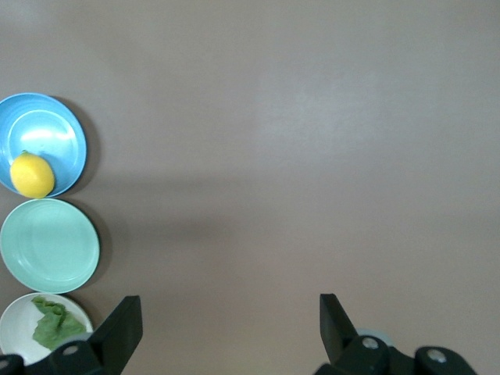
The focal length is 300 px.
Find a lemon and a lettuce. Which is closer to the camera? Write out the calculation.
Lemon: at (32, 174), depth ≈ 53.8 cm
Lettuce: at (53, 324), depth ≈ 61.5 cm
Comparison: 53.8 < 61.5
Answer: lemon
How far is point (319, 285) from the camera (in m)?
0.614
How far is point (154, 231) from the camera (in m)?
0.608
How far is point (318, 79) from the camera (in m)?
0.556
